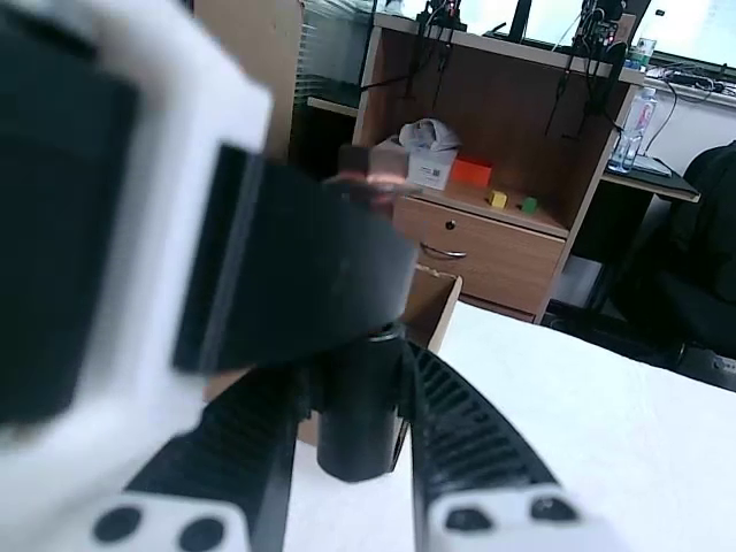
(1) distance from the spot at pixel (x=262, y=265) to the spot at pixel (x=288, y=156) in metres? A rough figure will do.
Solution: Around 1.7 meters.
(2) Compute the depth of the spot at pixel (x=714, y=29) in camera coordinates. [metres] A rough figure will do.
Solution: The spot at pixel (x=714, y=29) sits about 1.8 meters away.
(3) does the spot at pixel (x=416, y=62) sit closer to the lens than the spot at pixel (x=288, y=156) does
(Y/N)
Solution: Y
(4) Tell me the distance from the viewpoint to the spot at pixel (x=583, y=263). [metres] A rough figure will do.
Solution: 1.9 meters or so.
